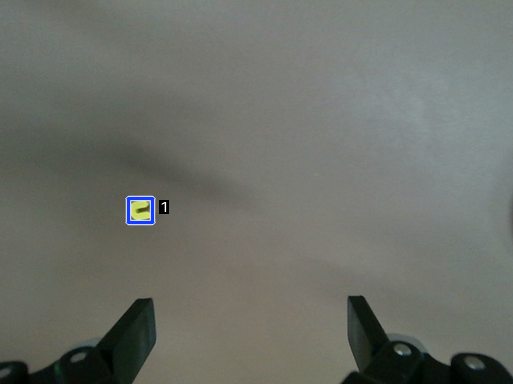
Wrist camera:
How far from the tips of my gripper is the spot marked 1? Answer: 273 mm.
